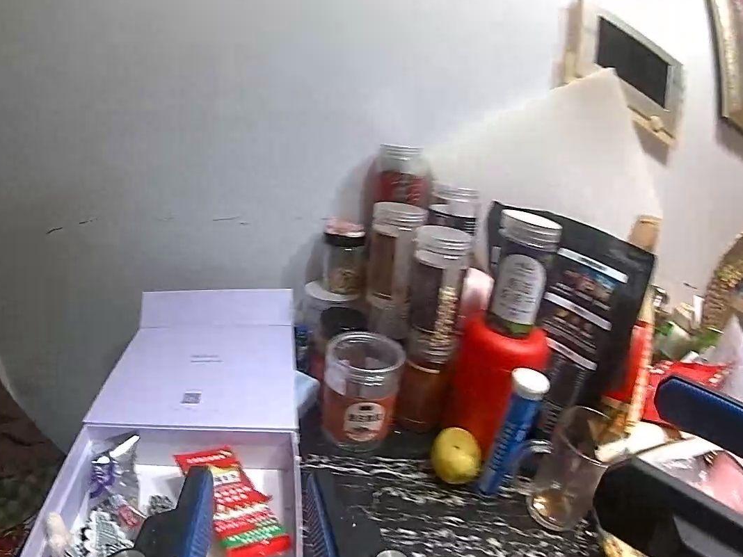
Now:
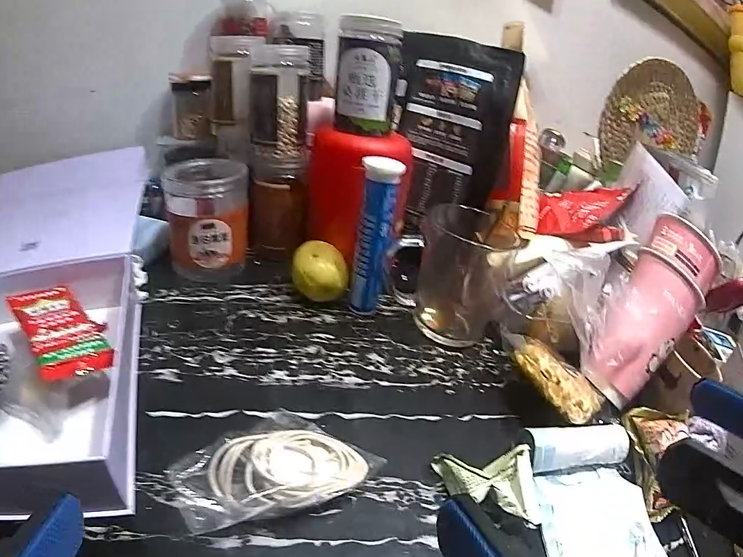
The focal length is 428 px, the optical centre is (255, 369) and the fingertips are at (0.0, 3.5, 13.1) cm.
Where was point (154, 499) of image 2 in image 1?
out of view
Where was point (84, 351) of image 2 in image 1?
[263, 536]
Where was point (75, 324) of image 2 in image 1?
[250, 503]
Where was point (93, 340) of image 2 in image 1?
[270, 524]
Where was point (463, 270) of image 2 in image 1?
[577, 472]
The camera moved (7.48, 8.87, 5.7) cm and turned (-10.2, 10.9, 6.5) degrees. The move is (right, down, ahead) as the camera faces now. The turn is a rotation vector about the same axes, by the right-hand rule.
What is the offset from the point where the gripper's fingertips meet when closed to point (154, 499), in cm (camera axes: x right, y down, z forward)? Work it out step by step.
Match in image 1: out of view, so can't triangulate
Depth by eye ≈ 25.4 cm
Right of the camera ≈ -6.3 cm
Down from the camera ≈ 8.2 cm
From the fingertips = (right, down, depth) − fingertips = (-6.3, 8.2, 25.4) − (0.0, 3.5, 13.1) = (-6.3, 4.7, 12.3) cm
Is that point where the fingertips would close? no
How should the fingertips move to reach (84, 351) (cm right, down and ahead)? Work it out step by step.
Match in image 1: (263, 536)
Lens distortion: too large to triangulate
Depth by eye ≈ 28.2 cm
Right of the camera ≈ -12.0 cm
Down from the camera ≈ -1.2 cm
From the fingertips = (right, down, depth) − fingertips = (-12.0, -1.2, 28.2) − (0.0, 3.5, 13.1) = (-12.0, -4.7, 15.1) cm
Is that point where the fingertips would close? no
